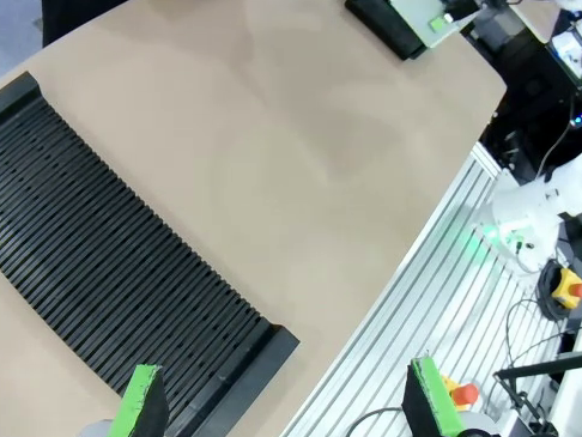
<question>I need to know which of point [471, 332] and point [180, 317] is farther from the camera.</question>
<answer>point [471, 332]</answer>
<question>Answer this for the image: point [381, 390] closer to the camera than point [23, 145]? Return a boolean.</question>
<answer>false</answer>
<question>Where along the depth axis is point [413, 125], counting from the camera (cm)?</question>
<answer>75.4 cm</answer>
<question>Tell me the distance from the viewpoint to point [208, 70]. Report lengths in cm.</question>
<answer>62.2 cm</answer>
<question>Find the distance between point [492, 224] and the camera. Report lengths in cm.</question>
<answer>96.6 cm</answer>
